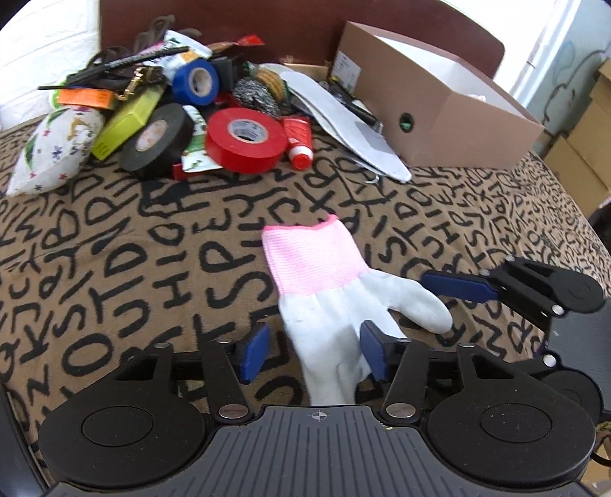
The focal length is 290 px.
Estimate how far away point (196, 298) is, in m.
0.171
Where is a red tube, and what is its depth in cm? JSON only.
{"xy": [298, 139], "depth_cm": 27.8}
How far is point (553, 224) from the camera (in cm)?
38.9
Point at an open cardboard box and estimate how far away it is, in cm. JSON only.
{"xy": [439, 114], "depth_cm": 26.7}
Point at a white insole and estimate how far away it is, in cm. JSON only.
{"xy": [355, 130], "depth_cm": 32.0}
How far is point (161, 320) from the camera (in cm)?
15.6
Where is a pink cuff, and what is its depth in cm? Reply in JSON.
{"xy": [315, 260], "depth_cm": 19.9}
